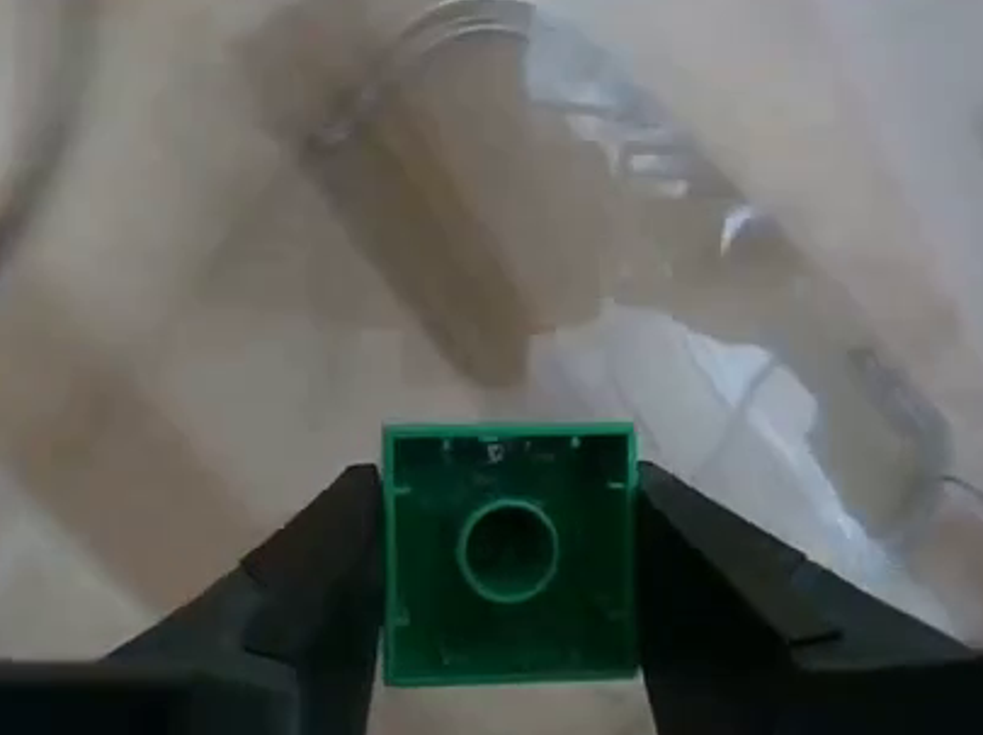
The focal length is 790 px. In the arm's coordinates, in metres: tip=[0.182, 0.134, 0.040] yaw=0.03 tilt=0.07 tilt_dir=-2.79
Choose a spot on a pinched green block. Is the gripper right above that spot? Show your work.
Pinched green block: pixel (508, 551)
Going straight down, the gripper lands at: (488, 501)
Gap right in the image ~ 0.002 m
Gap up in the image ~ 0.004 m
Image right, in the arm's axes = (cos(yaw), sin(yaw)) = (cos(0.03), sin(0.03)) = (1.000, 0.030)
Image up, in the arm's axes = (-sin(yaw), cos(yaw)) = (-0.030, 1.000)
Move = gap right * image right + gap up * image up = 0.002 * (1.000, 0.030) + 0.004 * (-0.030, 1.000) = (0.002, 0.004) m
New position = tip + move = (0.182, 0.134) + (0.002, 0.004) = (0.184, 0.138) m
Length of the move = sqrt(0.002**2 + 0.004**2) = 0.004 m
Lined up (within 0.02 m)? 0.004 < 0.02, so yes
